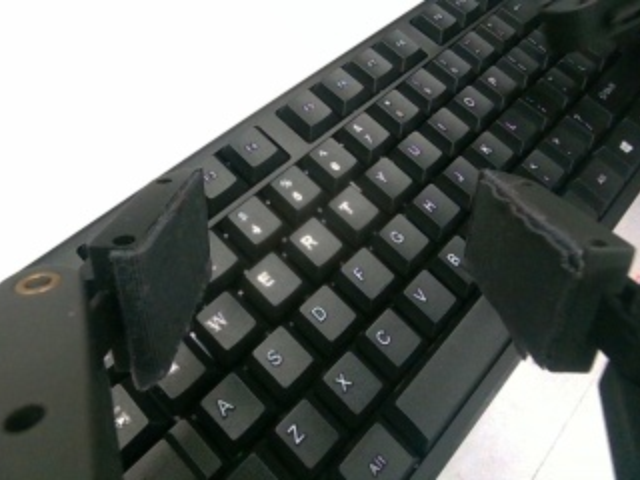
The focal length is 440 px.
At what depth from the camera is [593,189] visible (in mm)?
170

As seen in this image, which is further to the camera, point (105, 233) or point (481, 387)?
point (481, 387)

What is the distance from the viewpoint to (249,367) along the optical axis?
0.124m

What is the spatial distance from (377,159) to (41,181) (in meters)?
0.127

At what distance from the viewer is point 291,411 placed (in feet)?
0.393

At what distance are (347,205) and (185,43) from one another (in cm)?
12.1

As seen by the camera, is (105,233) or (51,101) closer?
(105,233)

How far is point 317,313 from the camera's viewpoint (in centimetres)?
13.2

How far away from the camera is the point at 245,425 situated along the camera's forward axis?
4.57 inches

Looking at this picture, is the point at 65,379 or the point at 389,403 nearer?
the point at 65,379

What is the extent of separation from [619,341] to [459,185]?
9.7 cm

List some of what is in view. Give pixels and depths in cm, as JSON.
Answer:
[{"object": "letter keys", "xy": [311, 241], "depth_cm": 14.1}]

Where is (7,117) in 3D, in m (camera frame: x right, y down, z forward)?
(-0.126, -0.049, 0.170)

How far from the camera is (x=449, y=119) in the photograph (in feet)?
0.566

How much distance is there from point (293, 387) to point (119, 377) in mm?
48

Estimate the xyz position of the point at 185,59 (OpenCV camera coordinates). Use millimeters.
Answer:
(-62, -83, 198)

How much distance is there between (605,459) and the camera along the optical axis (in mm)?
144

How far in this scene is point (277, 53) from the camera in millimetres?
208
